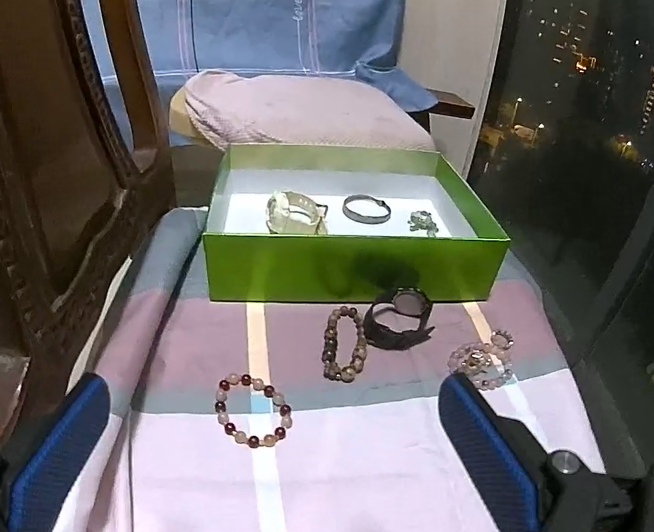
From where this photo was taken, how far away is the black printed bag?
No black printed bag in this image.
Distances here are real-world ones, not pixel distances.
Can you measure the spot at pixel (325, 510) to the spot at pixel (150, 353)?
0.179 metres.
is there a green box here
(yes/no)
Yes.
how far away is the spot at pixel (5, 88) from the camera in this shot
0.174 metres.
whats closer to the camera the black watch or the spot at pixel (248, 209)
The black watch.
